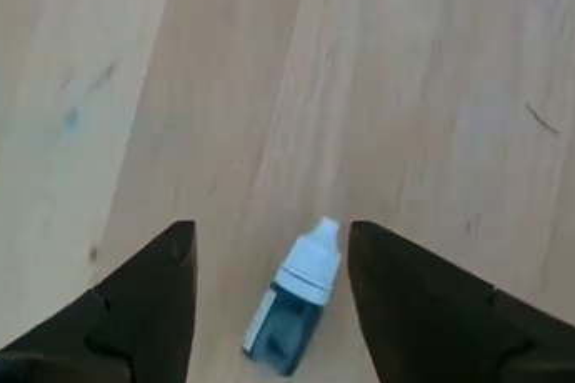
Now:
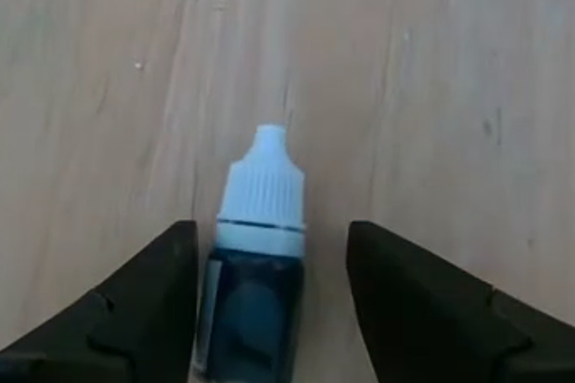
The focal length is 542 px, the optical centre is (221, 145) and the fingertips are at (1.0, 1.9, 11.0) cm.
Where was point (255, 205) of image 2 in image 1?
[306, 267]
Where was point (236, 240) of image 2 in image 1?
[288, 284]
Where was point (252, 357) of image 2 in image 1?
[277, 352]
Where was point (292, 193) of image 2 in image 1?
[330, 268]
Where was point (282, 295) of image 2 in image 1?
[305, 324]
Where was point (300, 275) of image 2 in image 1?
[319, 316]
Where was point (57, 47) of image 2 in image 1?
[183, 148]
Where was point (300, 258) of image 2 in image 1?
[323, 307]
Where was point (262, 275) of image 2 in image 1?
[296, 308]
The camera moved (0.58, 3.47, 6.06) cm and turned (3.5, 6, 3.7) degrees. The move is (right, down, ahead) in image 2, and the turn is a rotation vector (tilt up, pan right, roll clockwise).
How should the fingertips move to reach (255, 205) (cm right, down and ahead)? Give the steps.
In image 1: (306, 267)
Lens distortion: small
Without the rotation = (306, 267) rotated by (-3.5, -6, -3.7) degrees = (258, 297)
Parallax in y = 297 - 205 = 92 px
Pixels from centre = 297 - 145 = 152 px
Depth = (focal length * move down - pixels from centre * move ahead) / parallax = (542 * 3.47 - 152 * 6.06) / 92 = (1880.74 - 921.12) / 92 = 959.62 / 92 = 10.4 cm
Right of the camera = (x - centre x) * depth / focal length = (255 - 221) * 10.4 / 542 = 0.7 cm
Down from the camera = (y - centre y) * depth / focal length = (205 - 145) * 10.4 / 542 = 1.2 cm
Offset = (right, down, depth) - fingertips = (0.7, 1.2, 10.4) - (1.0, 1.9, 11.0) = (-0.3, -0.7, -0.6) cm
Would the fingertips close on that exact spot? yes
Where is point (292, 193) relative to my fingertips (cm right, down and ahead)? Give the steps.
In image 1: (330, 268)
Lens distortion: small
Without the rotation = (330, 268) rotated by (-3.5, -6, -3.7) degrees = (282, 296)
Parallax in y = 296 - 193 = 103 px
Pixels from centre = 296 - 145 = 151 px
Depth = (focal length * move down - pixels from centre * move ahead) / parallax = (542 * 3.47 - 151 * 6.06) / 103 = (1880.74 - 915.06) / 103 = 965.68 / 103 = 9.4 cm
Right of the camera = (x - centre x) * depth / focal length = (292 - 221) * 9.4 / 542 = 1.2 cm
Down from the camera = (y - centre y) * depth / focal length = (193 - 145) * 9.4 / 542 = 0.8 cm
Offset = (right, down, depth) - fingertips = (1.2, 0.8, 9.4) - (1.0, 1.9, 11.0) = (0.2, -1.1, -1.6) cm
Would the fingertips close on that exact spot? maybe
